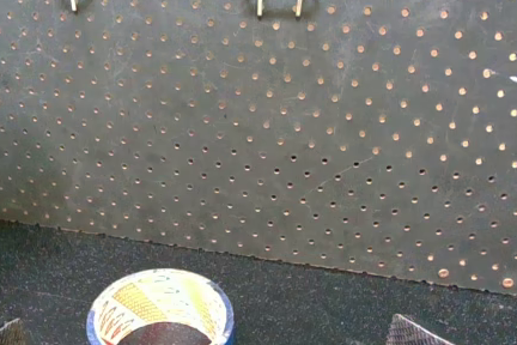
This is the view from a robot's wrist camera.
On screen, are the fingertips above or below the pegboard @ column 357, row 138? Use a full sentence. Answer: The fingertips appear below the pegboard @ column 357, row 138 in the image.
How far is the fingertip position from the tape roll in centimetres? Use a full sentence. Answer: The distance from the fingertips to the tape roll is 20.7 centimeters.
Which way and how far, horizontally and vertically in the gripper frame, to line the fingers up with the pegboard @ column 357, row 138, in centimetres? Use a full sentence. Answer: To center the pegboard @ column 357, row 138 on the tool axis, the gripper moves 11.6 centimeters to the right and 2.9 centimeters down.
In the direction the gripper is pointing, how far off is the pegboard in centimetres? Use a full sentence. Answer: The axial distance from the jaws to the pegboard is 23.0 centimeters.
